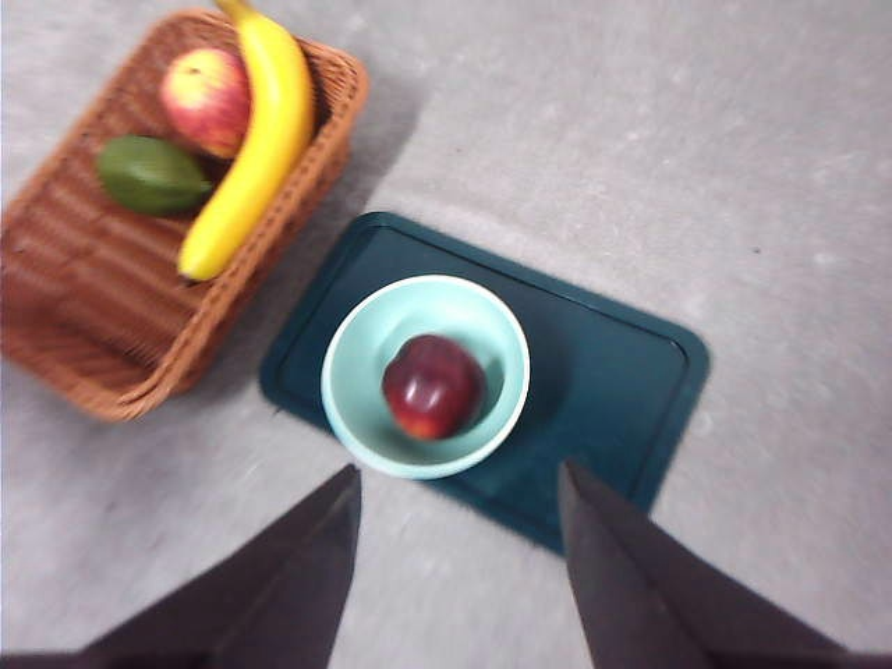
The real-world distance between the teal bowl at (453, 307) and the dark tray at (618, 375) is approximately 0.114 m.
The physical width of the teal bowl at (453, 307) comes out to 0.121 m.
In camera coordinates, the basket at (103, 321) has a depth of 0.458 m.
